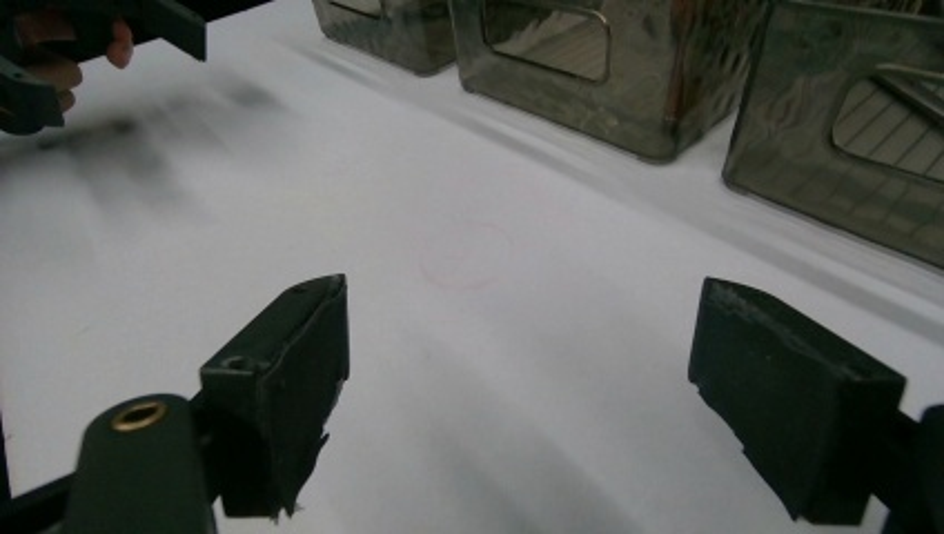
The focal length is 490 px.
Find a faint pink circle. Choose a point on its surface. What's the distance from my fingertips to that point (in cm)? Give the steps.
Where the fingertips would meet: at (509, 295), depth ~ 11.2 cm
Faint pink circle: at (466, 254), depth ~ 20.2 cm
Ahead = object depth - fingertip depth = 20.2 - 11.2 = 9.0 cm
Right of the fingertips ~ -1.1 cm
Down from the fingertips ~ -1.2 cm
Distance = sqrt(ahead**2 + right**2 + down**2) = sqrt(9.0**2 + (-1.1)**2 + (-1.2)**2) = 9.1 cm
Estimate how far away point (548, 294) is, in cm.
18.0
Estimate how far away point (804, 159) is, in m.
0.178
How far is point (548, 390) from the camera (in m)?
0.153
